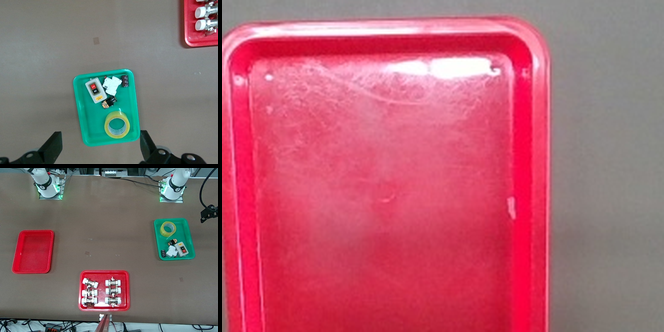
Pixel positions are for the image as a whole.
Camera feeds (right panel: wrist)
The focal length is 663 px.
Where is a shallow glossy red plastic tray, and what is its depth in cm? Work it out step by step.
Location: (383, 218)
Edge pixels: (223, 224), (548, 219)
Size in the image = √((548 - 223)² + (224 - 219)²) = 325 px
Actual size ≈ 26.6 cm
Depth = focal length · actual size / size in the image = 663 · 26.6 / 325 = 54.3 cm
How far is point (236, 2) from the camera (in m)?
0.54
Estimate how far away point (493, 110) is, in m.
0.55
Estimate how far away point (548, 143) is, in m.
0.55
